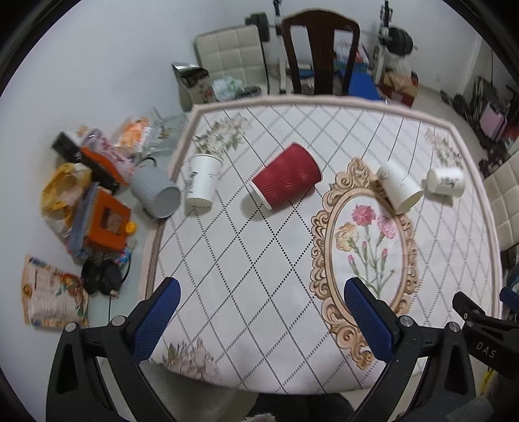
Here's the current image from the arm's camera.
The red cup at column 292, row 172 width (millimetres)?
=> 70mm
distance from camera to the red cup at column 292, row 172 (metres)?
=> 0.317m
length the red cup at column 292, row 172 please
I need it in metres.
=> 0.110m
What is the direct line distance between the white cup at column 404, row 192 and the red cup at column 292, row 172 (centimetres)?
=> 20.4cm
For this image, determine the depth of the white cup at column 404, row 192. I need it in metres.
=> 0.280m
